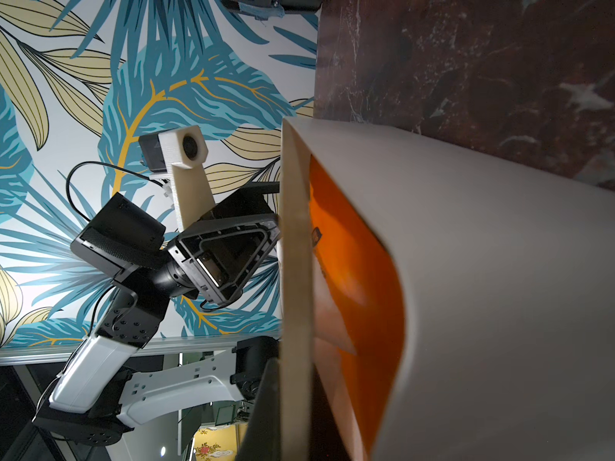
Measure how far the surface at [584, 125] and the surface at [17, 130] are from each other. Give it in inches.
31.5 inches
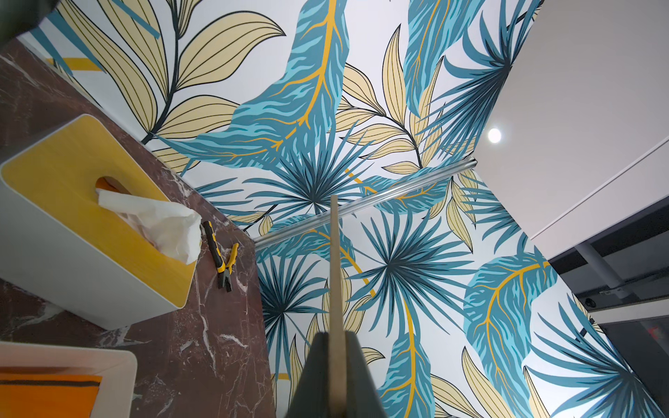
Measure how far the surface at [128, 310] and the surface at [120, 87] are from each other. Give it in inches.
14.2 inches
